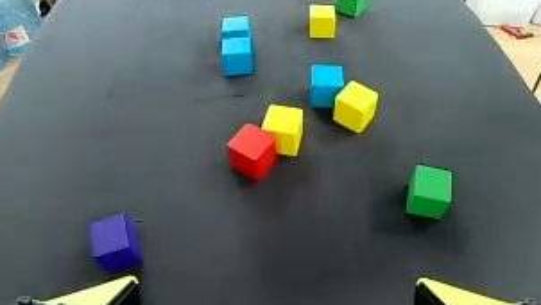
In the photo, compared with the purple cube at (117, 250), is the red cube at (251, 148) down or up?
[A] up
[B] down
A
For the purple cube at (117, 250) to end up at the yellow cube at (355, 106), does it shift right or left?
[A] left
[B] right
B
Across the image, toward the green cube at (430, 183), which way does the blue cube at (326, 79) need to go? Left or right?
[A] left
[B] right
B
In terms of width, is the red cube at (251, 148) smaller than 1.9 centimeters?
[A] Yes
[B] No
B
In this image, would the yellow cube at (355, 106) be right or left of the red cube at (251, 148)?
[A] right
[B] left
A
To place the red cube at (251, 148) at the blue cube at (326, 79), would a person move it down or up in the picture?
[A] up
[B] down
A
